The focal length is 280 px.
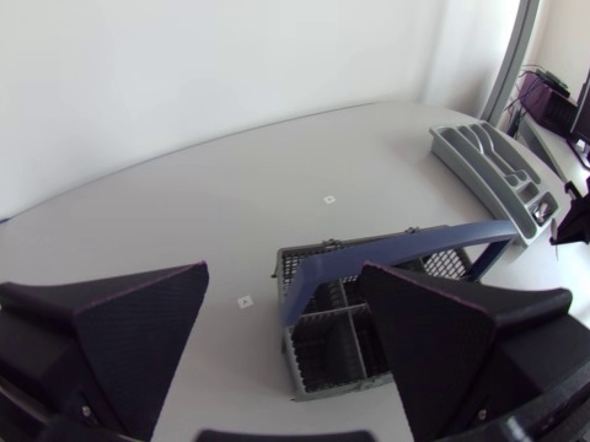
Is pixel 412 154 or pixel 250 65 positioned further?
pixel 412 154

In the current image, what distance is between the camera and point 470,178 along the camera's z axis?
1.707 ft

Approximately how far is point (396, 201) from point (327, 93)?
35.9 centimetres

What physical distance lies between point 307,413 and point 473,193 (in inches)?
21.28

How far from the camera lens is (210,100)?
52.9 centimetres

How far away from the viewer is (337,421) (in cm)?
26.9

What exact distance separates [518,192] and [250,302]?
2.075 ft

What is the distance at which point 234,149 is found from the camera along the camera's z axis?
57.2 cm

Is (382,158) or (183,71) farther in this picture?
(382,158)

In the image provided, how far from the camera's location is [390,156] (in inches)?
23.23

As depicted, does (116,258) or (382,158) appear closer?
(116,258)

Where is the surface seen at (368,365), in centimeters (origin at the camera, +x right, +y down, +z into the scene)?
(9.2, 18.1, 30.7)

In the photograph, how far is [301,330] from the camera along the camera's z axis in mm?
277

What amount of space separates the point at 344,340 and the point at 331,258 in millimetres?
116

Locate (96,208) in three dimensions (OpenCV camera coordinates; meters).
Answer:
(-0.386, -0.018, 0.444)

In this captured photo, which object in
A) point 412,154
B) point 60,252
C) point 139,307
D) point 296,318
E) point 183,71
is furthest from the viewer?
point 412,154

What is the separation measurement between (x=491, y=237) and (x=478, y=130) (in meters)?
0.64

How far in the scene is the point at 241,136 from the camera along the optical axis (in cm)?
60.2

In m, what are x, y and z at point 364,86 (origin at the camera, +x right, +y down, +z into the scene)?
(0.202, -0.380, 0.711)

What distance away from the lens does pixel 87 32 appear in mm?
288

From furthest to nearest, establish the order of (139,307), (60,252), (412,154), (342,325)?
(412,154) > (60,252) > (342,325) > (139,307)

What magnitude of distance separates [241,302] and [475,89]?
53.00 inches

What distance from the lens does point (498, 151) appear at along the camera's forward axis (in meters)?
0.64
